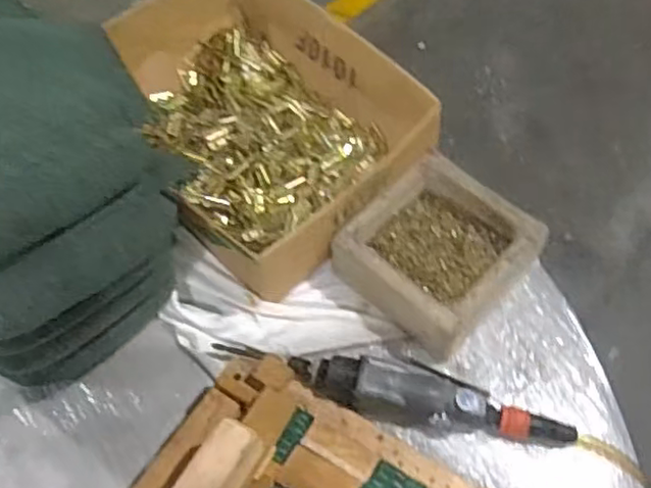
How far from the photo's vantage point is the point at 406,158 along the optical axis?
73.0 centimetres

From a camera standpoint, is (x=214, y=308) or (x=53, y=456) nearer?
(x=53, y=456)

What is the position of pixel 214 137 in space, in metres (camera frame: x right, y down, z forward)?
(-0.139, -0.134, 0.840)

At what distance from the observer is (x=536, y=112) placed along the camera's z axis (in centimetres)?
196.8

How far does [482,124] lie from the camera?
1.963 metres

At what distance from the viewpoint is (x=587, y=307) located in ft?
5.482

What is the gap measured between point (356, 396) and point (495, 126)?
1470mm

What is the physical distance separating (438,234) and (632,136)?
4.744 feet

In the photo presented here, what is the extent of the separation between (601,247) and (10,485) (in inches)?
60.11

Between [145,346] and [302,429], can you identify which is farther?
[145,346]

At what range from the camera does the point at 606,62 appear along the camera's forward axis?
2.083 meters

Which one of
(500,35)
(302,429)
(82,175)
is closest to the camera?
(82,175)

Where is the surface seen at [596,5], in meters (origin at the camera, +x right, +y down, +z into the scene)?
(0.924, -0.812, 2.276)

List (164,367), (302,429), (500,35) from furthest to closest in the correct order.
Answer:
1. (500,35)
2. (164,367)
3. (302,429)

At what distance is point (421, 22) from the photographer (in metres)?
2.173

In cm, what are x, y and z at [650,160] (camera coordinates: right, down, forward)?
(94.8, -24.3, 194.8)

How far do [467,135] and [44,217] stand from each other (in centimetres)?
159.2

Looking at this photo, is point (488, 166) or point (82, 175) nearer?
point (82, 175)

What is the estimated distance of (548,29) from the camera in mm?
2195

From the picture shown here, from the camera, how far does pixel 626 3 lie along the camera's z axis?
2292mm

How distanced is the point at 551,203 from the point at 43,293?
1527 mm

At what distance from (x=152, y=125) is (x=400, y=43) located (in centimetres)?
143.8

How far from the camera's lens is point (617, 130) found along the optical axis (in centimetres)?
195.1
